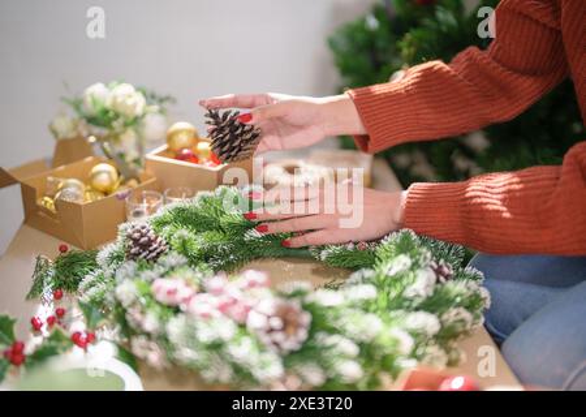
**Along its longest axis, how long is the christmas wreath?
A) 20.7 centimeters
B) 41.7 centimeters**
B)

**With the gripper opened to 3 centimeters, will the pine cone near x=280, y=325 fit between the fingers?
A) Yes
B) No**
B)

